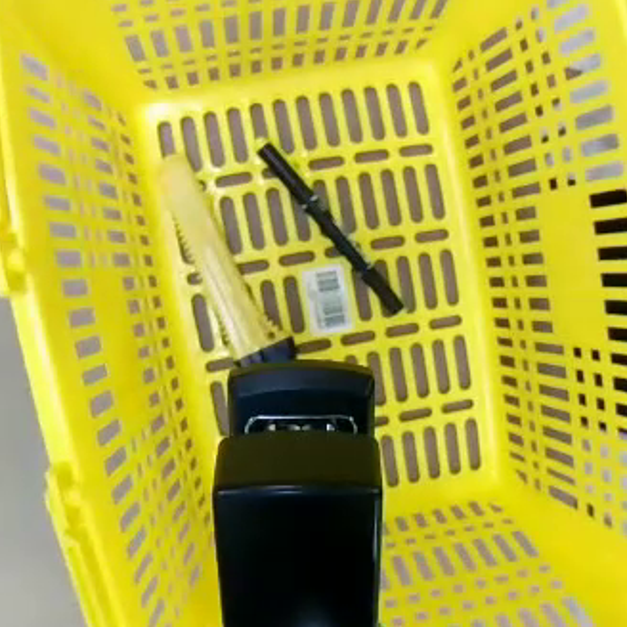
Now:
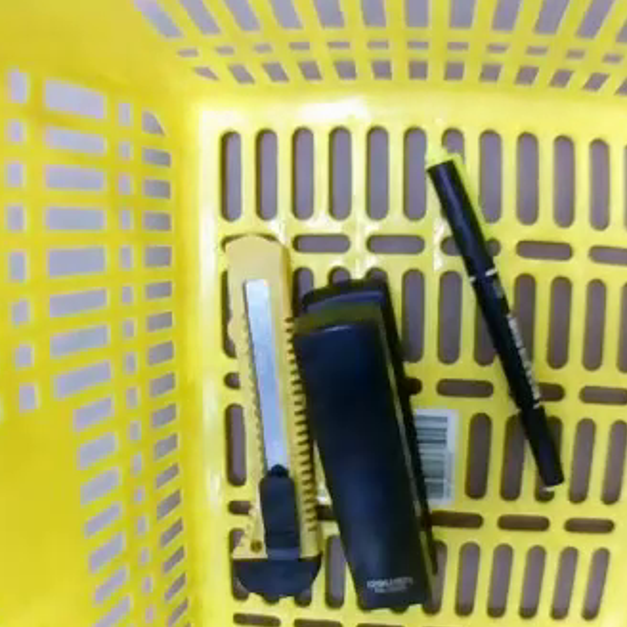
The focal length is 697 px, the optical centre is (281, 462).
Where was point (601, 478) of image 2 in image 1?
[443, 289]
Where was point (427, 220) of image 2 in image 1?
[295, 155]
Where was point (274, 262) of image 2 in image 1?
[207, 194]
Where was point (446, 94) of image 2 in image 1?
[294, 76]
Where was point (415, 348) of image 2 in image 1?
[305, 232]
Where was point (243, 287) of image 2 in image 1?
[191, 212]
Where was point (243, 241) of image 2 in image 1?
[186, 184]
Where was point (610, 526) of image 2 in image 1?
[459, 319]
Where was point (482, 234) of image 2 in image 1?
[333, 151]
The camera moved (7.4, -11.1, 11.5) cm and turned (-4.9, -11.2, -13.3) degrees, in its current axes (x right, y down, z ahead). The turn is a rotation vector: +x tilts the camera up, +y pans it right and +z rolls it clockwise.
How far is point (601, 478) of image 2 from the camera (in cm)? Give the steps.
Match in image 1: (443, 289)
Lens distortion: too large to triangulate
Depth ≈ 25.6 cm
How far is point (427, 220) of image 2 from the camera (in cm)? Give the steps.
Match in image 1: (295, 155)
Lens distortion: too large to triangulate
Depth ≈ 24.4 cm
